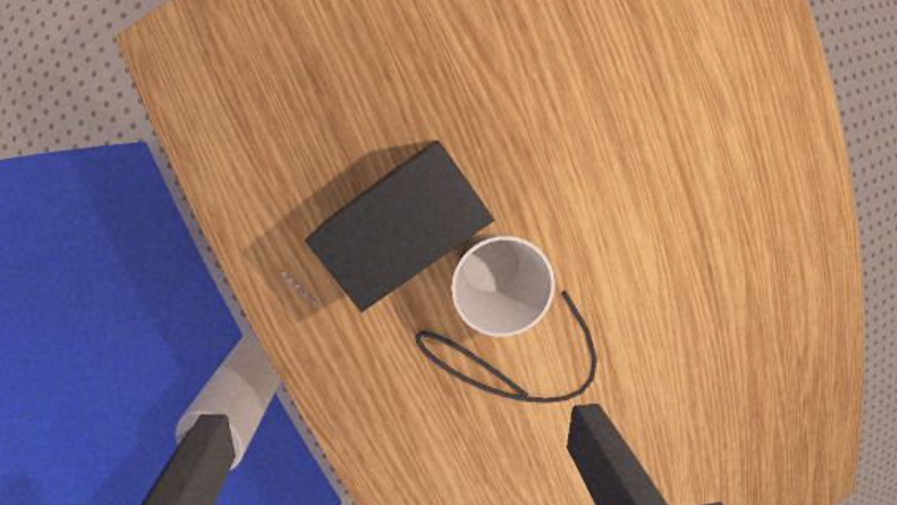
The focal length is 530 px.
What's the z-distance of the drill bit from the camera? Answer in cm. A rough figure will do. Format: JSON
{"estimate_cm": 55}
The cup or the box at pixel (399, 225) — which is the hand nearer to? Format: JSON
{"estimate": "box"}
Gripper needs to face the spot at pixel (469, 211). What's the shift across and up/down? Answer in cm. A rough figure will do. Format: JSON Positive means left and up.
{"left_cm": -6, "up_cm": 3}
Relative to the gripper, how far over to the left or right is the drill bit? Answer in cm. A rough figure will do. Format: JSON Use signs: + is left.
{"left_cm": 10}
